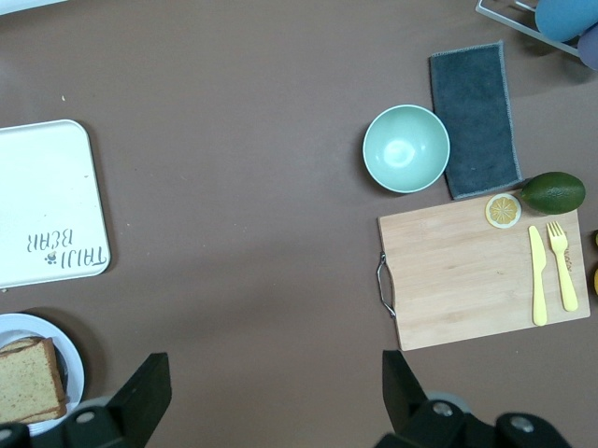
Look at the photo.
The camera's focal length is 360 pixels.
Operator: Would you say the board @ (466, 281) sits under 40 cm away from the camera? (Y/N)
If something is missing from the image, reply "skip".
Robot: N
